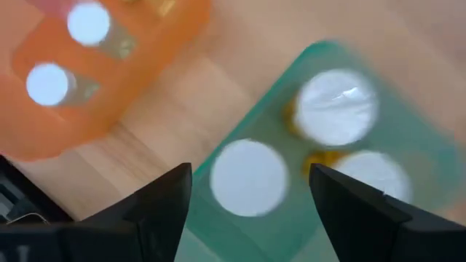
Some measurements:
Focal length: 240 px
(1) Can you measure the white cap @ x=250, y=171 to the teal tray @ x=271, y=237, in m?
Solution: 0.103
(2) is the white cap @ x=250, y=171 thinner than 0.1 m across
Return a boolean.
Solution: True
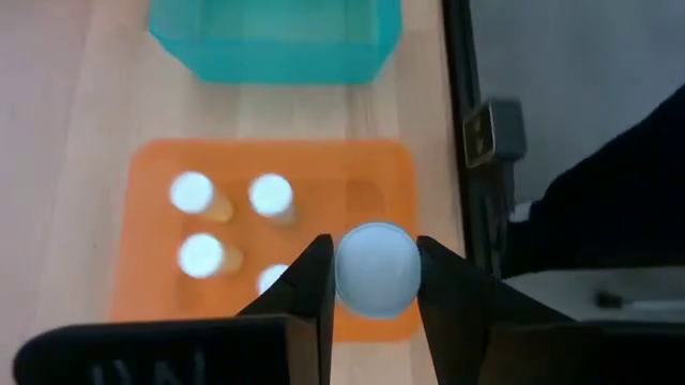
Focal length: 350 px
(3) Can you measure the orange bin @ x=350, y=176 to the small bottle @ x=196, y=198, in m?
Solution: 0.128
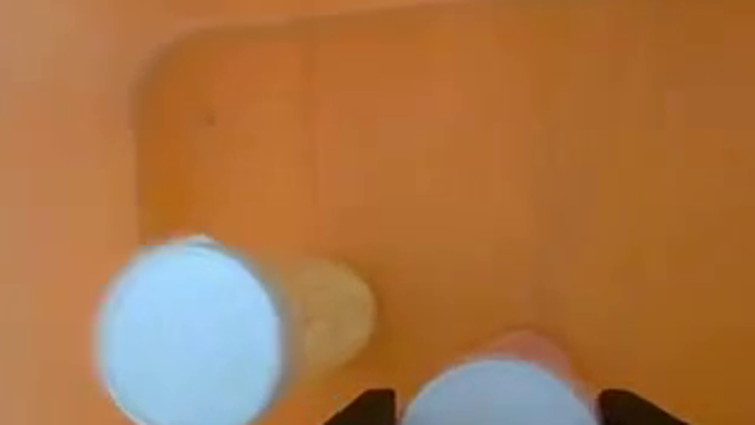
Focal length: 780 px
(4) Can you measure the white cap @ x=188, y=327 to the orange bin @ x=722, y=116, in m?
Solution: 0.110
